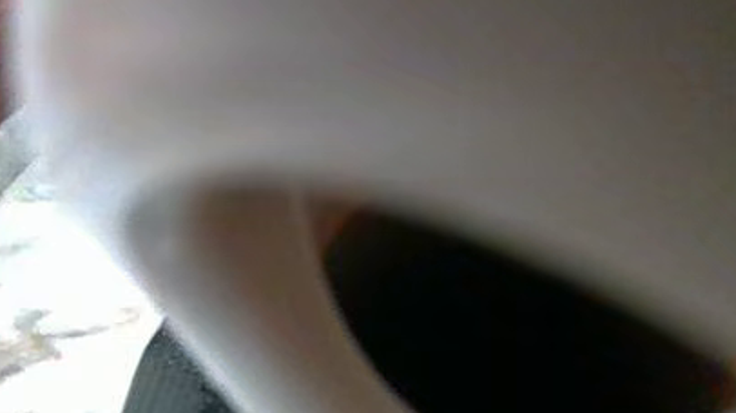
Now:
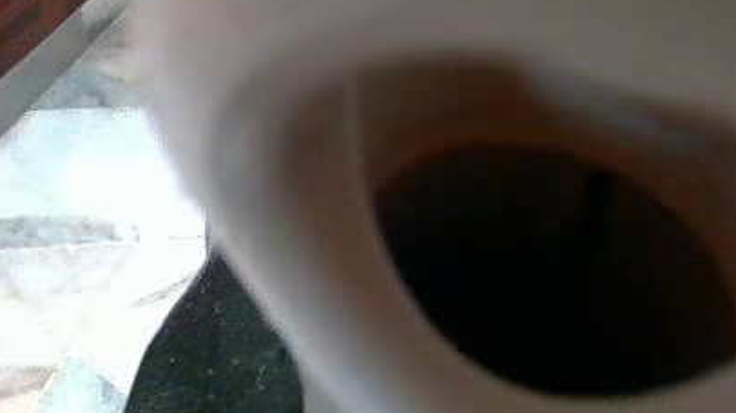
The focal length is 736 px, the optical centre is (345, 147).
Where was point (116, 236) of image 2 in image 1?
hidden
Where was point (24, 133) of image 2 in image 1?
hidden
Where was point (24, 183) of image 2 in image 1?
hidden
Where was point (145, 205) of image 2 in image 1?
hidden
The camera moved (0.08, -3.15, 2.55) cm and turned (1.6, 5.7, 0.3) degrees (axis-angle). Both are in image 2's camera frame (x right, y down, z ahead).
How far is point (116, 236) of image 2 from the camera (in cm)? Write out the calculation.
Same point in image 1: hidden, so can't triangulate
Depth by eye ~ 100.4 cm
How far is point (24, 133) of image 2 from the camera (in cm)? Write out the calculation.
Same point in image 1: hidden, so can't triangulate
Depth by eye ~ 114.2 cm
